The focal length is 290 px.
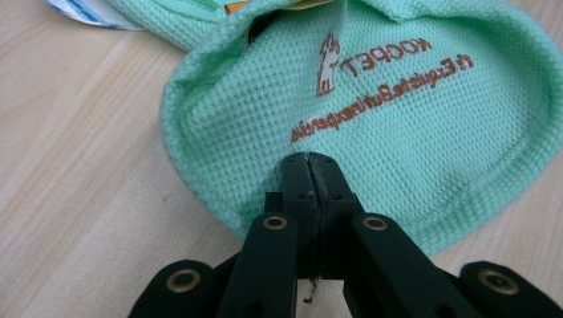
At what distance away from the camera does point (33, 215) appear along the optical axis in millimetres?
104

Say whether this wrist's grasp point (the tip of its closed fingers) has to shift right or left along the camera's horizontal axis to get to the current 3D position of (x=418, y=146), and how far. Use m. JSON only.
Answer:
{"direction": "right", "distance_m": 0.039}

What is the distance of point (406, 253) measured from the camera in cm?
6.1

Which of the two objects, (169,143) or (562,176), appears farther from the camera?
(562,176)

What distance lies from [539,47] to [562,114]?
0.089 ft

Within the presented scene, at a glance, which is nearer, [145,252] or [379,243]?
[379,243]

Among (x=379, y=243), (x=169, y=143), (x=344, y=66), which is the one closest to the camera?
(x=379, y=243)

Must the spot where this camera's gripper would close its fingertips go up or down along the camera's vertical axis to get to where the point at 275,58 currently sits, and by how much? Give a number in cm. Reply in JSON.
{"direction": "up", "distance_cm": 3.9}

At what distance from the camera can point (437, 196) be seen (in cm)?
9.8

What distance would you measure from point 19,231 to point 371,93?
13.6cm

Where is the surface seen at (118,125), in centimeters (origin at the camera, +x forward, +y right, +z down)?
(11.6, -6.5, -1.4)

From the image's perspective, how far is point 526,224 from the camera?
117 millimetres

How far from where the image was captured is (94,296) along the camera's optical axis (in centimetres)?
9.8

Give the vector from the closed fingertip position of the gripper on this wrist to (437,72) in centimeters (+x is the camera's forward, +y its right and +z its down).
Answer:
(0.0, 5.1, -4.1)

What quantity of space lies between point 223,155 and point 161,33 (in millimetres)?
73

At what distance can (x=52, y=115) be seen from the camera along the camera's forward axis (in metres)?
0.115

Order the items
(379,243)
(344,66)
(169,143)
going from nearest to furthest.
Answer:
1. (379,243)
2. (169,143)
3. (344,66)

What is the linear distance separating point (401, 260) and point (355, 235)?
12 mm

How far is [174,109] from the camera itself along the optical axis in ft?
0.289

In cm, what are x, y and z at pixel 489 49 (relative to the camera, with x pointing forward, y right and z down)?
(12.3, 9.0, -4.7)

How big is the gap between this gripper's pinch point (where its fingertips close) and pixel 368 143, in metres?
0.027

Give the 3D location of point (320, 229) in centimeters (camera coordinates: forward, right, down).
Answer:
(7.8, 1.1, 1.9)

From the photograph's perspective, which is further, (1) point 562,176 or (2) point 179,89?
(1) point 562,176

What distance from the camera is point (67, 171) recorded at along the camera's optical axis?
0.109 m

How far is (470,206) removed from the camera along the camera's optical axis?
0.113 m

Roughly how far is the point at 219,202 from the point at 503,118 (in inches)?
4.48
